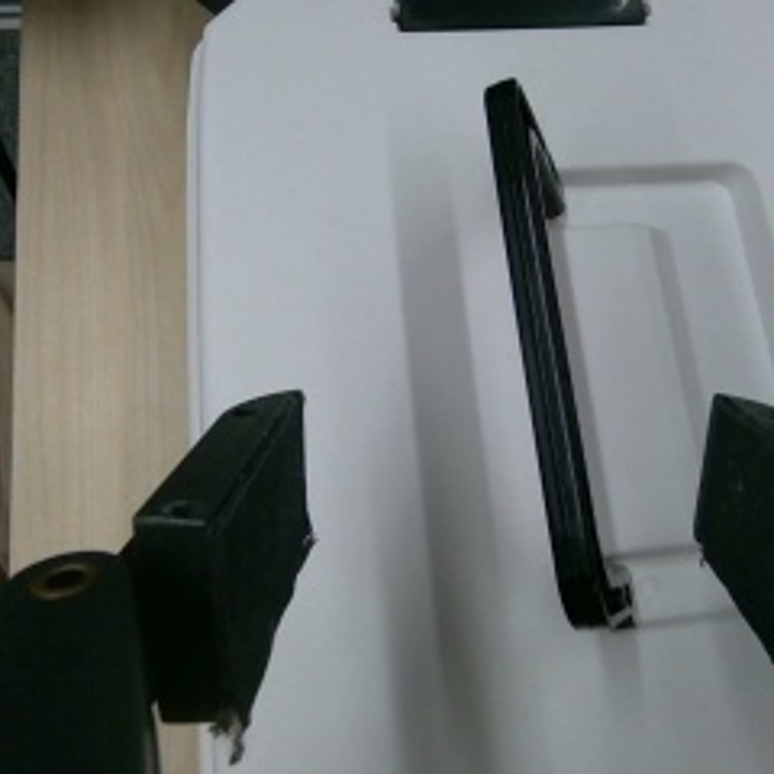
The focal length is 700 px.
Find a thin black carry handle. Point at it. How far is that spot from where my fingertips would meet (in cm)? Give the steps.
Where the fingertips would meet: pixel (490, 427), depth ≈ 11.2 cm
Thin black carry handle: pixel (595, 598), depth ≈ 13.4 cm
Ahead = object depth − fingertip depth = 13.4 − 11.2 = 2.2 cm
Right of the fingertips ≈ 2.2 cm
Down from the fingertips ≈ 3.4 cm
Distance = √(ahead² + right² + down²) = √(2.2² + 2.2² + 3.4²) = 4.6 cm
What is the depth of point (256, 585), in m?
0.08
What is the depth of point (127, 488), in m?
0.28
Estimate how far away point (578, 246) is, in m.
0.18
